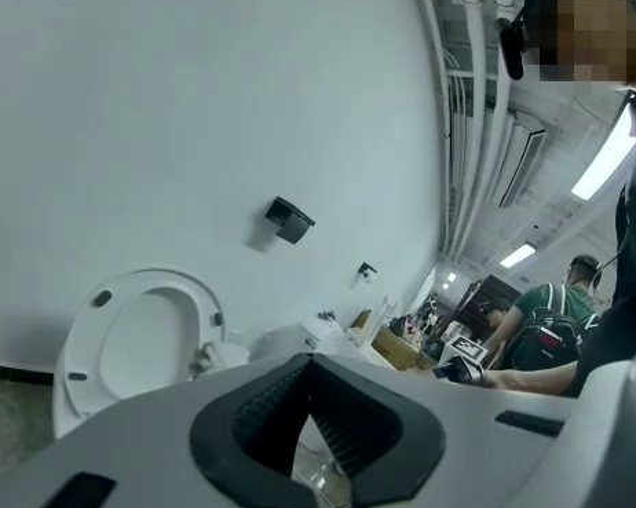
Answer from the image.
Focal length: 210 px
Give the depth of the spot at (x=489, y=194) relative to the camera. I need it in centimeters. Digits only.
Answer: 222.2
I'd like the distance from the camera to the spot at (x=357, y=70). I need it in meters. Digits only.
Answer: 0.781
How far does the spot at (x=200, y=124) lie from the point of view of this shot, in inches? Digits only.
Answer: 19.4
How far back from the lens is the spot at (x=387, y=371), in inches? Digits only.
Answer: 3.4
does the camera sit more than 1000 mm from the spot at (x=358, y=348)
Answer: yes
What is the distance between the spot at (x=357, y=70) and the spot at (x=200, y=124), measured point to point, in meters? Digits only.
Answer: 0.774
